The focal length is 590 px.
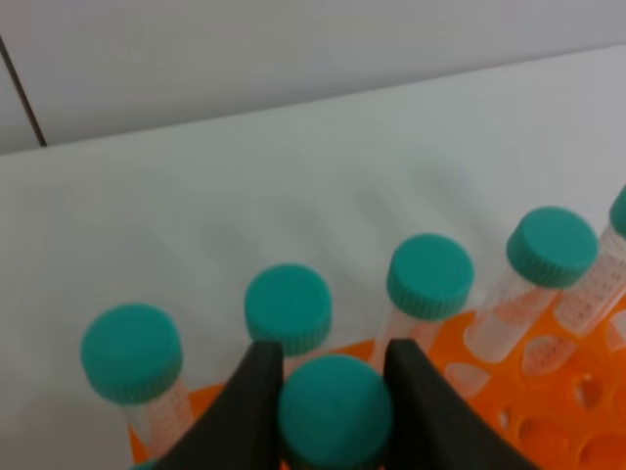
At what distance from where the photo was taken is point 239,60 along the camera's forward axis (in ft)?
1.125

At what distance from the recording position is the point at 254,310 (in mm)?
137

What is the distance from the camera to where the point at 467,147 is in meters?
0.352

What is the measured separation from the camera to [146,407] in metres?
0.134

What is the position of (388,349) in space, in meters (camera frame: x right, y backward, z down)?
(0.014, -0.117, 0.022)

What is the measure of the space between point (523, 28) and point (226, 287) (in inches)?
10.13

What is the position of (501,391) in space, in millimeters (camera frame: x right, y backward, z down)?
(62, -201, 52)

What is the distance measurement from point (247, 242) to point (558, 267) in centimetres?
17.3

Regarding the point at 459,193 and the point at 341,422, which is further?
the point at 459,193

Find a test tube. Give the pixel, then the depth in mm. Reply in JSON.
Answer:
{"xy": [335, 414], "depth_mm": 103}

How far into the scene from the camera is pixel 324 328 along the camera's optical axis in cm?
13.9

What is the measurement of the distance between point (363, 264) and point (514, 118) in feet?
0.499

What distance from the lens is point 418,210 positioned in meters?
0.318

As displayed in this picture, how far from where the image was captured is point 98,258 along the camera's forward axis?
28.2 cm

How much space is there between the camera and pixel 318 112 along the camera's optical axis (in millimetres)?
363

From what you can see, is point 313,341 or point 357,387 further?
point 313,341

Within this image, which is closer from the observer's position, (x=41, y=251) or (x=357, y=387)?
(x=357, y=387)

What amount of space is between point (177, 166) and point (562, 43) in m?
0.272
